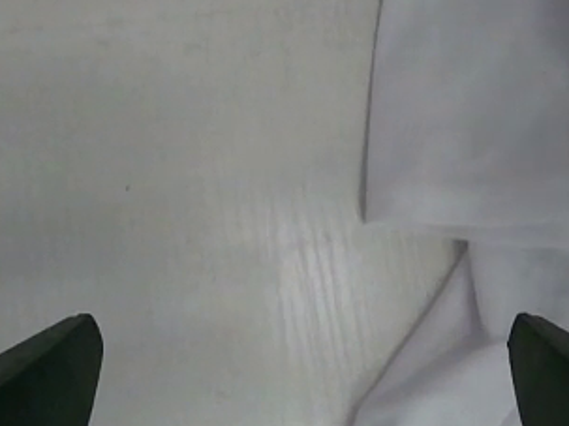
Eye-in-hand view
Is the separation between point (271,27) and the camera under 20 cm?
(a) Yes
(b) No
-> b
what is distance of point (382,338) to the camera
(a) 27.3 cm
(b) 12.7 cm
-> a
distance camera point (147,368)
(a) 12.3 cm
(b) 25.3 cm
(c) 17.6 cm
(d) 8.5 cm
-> b
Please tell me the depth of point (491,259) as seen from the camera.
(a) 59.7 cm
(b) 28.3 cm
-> b
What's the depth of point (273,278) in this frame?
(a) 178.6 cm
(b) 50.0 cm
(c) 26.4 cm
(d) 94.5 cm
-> c
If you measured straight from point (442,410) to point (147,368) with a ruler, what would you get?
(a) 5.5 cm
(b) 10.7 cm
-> b
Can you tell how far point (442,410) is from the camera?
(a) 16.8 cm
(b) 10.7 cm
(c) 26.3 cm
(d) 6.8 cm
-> c
